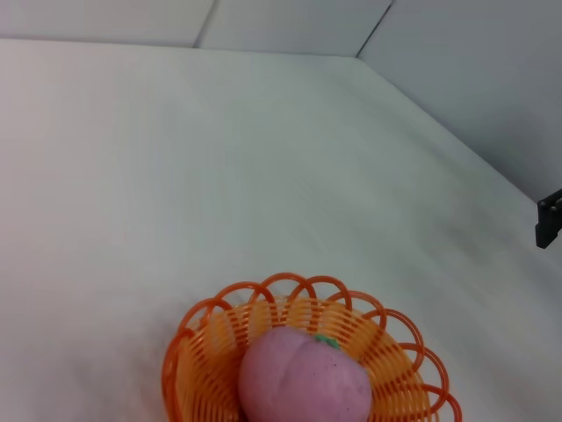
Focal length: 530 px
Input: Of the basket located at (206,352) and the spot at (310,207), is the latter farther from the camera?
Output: Yes
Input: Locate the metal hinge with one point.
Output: This photo doesn't show any metal hinge.
